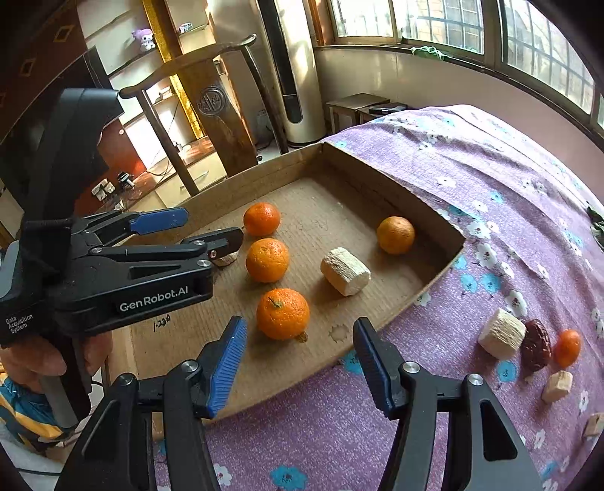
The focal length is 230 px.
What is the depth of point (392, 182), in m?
0.196
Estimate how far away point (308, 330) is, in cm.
16.7
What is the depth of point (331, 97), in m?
1.570
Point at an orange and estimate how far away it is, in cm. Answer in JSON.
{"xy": [282, 312], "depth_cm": 14.7}
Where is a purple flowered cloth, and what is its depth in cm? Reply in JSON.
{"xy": [481, 171], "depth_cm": 23.5}
